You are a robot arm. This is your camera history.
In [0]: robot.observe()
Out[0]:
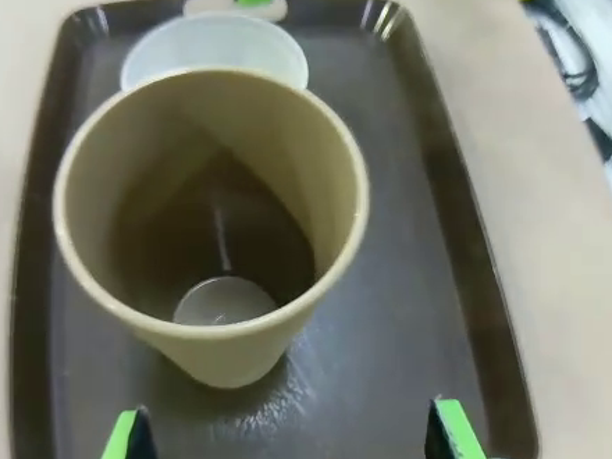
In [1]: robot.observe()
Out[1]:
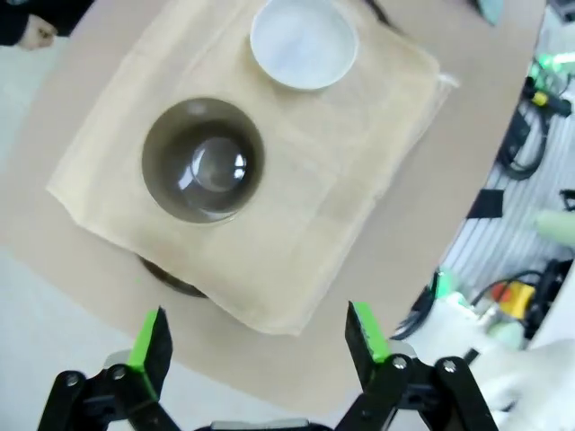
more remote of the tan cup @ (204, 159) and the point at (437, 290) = The point at (437, 290)
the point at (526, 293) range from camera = 55.7 cm
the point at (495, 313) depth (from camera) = 57.8 cm
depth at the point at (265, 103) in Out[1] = 35.8 cm
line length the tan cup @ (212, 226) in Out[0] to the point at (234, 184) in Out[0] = 3.7 cm
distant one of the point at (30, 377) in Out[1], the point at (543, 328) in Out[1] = The point at (543, 328) in Out[1]
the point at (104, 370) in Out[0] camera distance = 26.3 cm
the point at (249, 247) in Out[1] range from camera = 38.3 cm
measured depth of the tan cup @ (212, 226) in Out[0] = 24.4 cm
